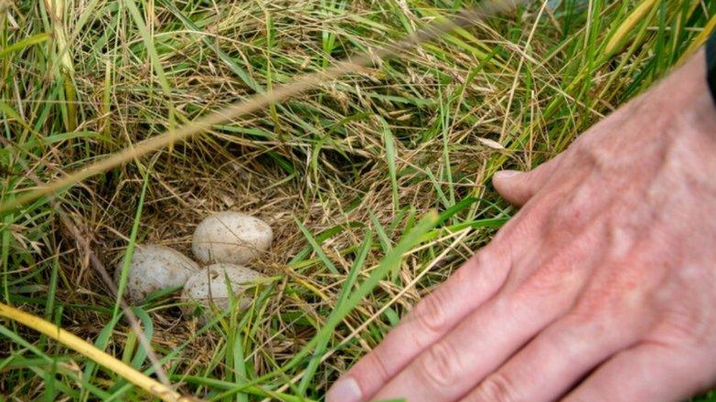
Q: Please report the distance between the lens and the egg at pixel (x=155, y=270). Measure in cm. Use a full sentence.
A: The egg at pixel (x=155, y=270) lies at roughly 43.9 cm from the camera.
